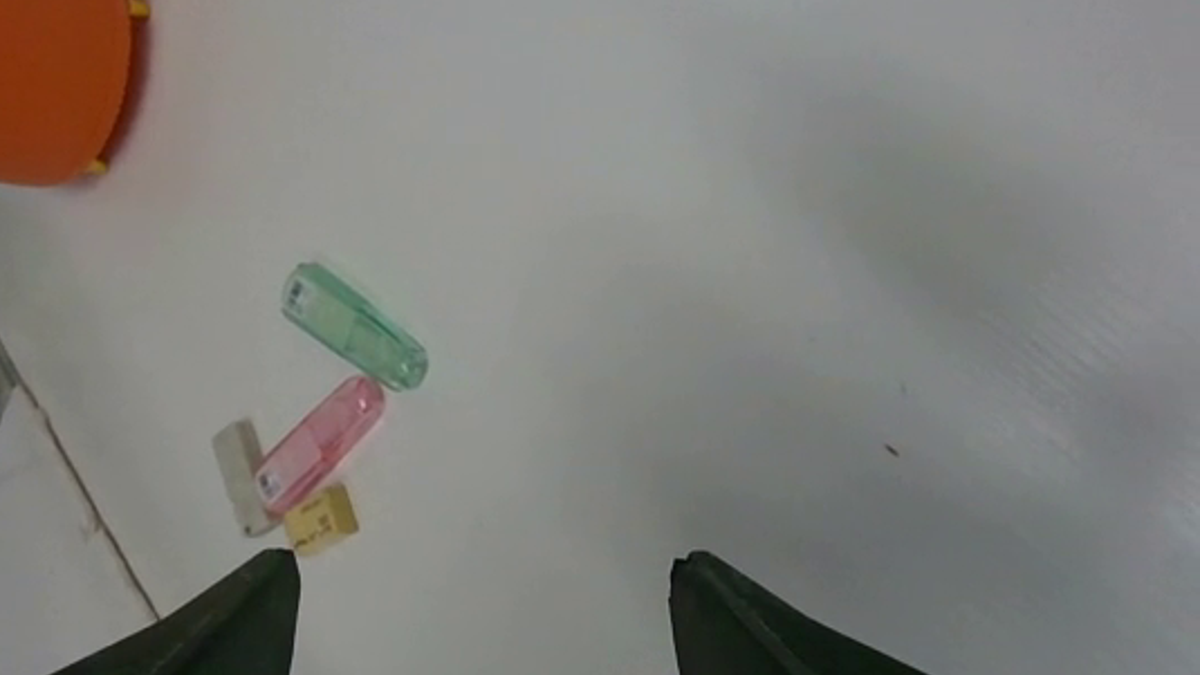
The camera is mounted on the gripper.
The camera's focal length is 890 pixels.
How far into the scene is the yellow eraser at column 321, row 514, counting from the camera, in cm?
About 38.8 cm.
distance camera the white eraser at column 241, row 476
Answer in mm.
I'd say 423 mm.
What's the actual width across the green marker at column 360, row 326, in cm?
It's about 2.6 cm across.
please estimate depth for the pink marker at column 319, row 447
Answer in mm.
The camera is 389 mm from the pink marker at column 319, row 447.
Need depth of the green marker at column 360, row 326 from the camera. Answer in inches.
I'd estimate 14.6 in.
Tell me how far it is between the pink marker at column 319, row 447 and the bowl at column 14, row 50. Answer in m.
It comes to 0.240 m.
